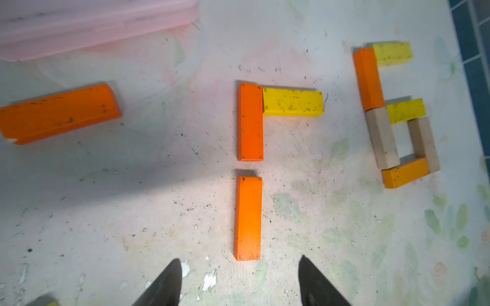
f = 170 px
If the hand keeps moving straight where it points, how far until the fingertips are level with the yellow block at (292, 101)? 0.169 meters
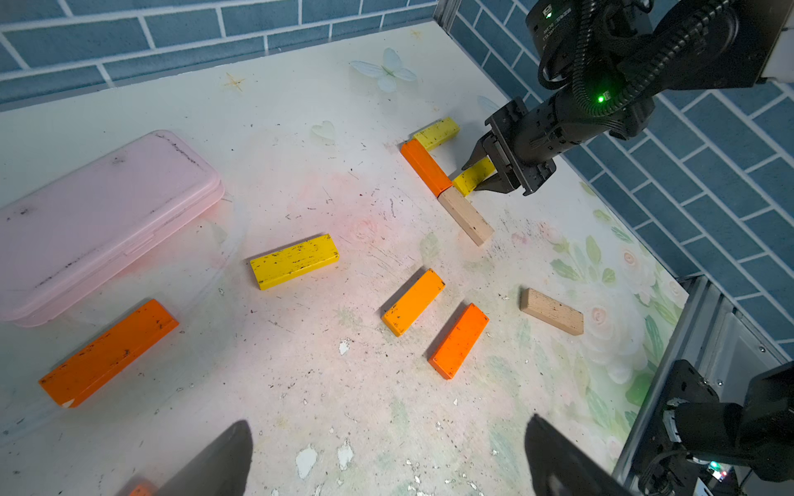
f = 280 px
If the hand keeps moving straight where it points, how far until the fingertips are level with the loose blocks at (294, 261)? 0.205 meters
